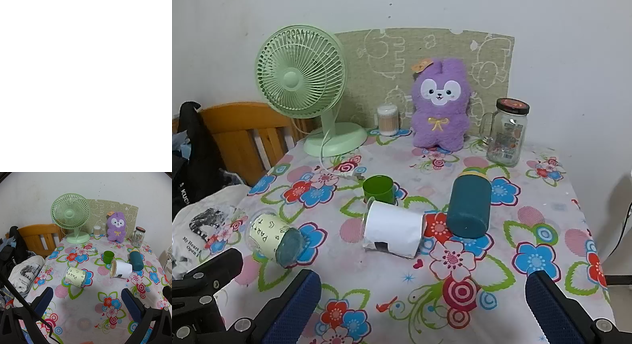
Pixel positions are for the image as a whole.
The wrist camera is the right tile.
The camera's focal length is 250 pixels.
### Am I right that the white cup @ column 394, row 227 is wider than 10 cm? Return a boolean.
false

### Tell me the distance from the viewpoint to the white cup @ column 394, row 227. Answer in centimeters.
31.6 cm

